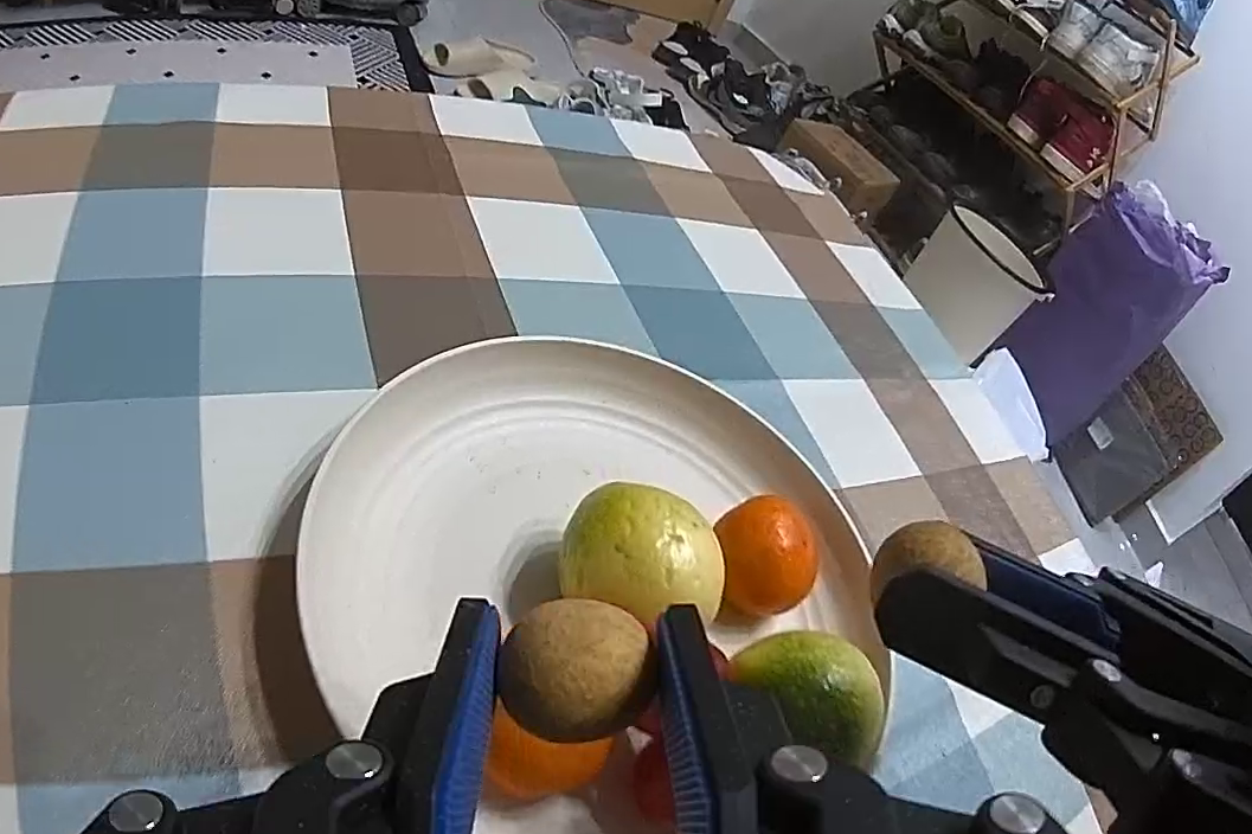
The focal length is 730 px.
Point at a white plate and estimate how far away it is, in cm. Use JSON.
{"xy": [449, 492], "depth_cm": 23.5}
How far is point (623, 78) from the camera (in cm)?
134.4
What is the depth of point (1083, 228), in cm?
111.9
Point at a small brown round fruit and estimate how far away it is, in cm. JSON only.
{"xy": [573, 664], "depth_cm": 11.1}
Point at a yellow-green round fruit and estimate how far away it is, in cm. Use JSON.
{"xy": [640, 551], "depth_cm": 19.5}
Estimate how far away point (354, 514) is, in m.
0.21
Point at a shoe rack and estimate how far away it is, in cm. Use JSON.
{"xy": [1132, 113], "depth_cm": 105.8}
